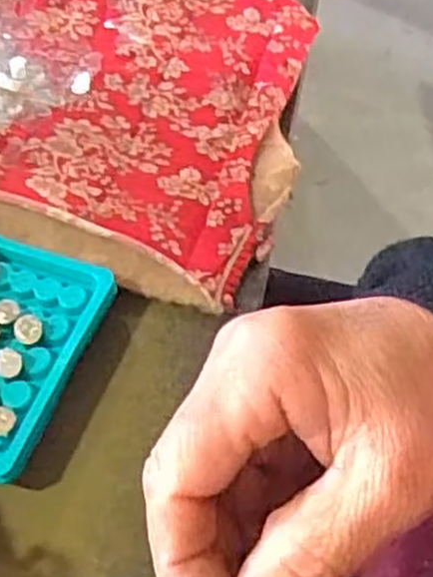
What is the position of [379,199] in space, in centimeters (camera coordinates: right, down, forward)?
(26.2, -14.4, 126.2)

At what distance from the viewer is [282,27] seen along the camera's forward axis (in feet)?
1.411

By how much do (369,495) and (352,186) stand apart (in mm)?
1088

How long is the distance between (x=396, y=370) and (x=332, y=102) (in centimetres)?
116.1

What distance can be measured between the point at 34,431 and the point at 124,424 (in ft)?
0.117

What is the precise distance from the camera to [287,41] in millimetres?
423

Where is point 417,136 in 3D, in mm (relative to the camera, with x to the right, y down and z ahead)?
(337, -255, 1312)

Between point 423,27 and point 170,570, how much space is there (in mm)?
1421

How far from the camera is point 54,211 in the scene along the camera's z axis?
1.179 feet

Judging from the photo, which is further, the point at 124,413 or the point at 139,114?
the point at 139,114

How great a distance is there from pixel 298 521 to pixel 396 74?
1269mm

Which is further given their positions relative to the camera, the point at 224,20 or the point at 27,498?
the point at 224,20

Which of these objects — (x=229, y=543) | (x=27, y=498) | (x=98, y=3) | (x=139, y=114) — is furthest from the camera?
(x=98, y=3)

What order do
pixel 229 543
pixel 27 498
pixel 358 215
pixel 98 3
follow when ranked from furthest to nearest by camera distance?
pixel 358 215
pixel 98 3
pixel 27 498
pixel 229 543

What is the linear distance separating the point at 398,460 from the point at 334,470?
1.8 centimetres

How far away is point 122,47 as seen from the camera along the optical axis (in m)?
0.428

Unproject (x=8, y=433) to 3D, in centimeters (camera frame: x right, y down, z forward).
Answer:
(-7.7, 5.4, 30.1)

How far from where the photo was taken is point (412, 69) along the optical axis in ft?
4.557

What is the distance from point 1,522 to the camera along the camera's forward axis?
11.75 inches

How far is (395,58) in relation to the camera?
1.397 meters

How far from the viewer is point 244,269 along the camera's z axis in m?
0.351

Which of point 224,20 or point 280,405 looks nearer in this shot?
point 280,405

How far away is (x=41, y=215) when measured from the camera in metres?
0.360
